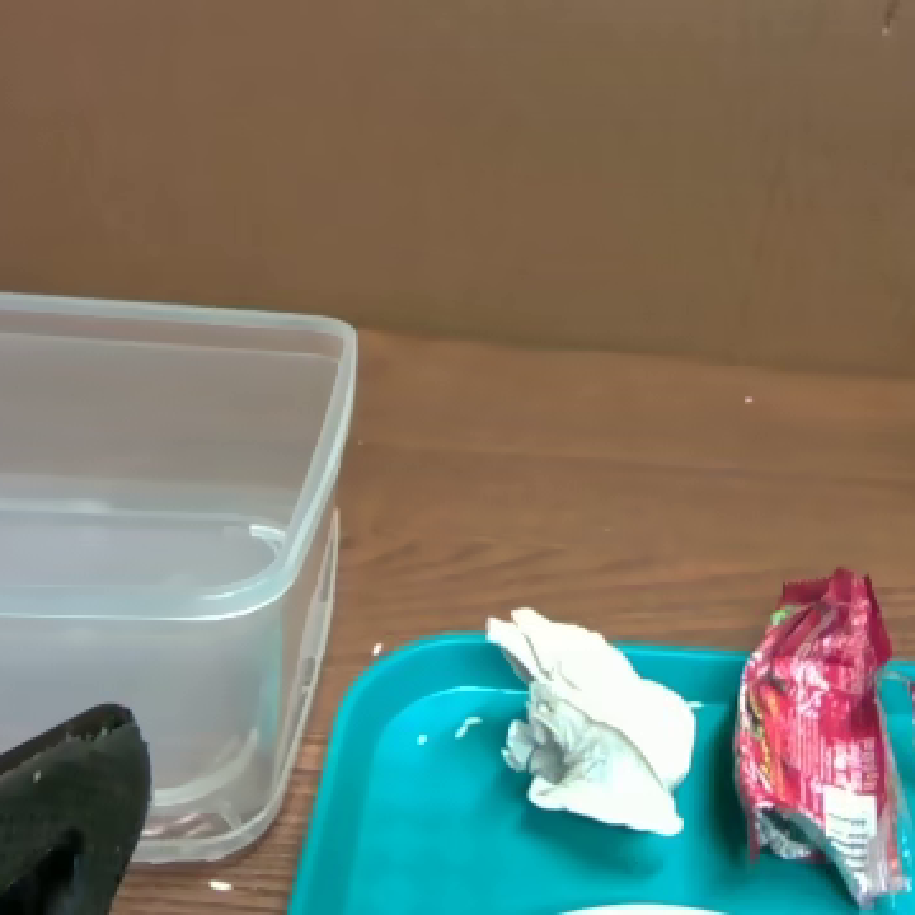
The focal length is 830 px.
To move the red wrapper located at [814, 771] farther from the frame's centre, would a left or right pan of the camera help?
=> Left
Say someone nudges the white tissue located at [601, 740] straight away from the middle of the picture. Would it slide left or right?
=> Right
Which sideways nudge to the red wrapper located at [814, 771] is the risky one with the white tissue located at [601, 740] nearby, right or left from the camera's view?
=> Left
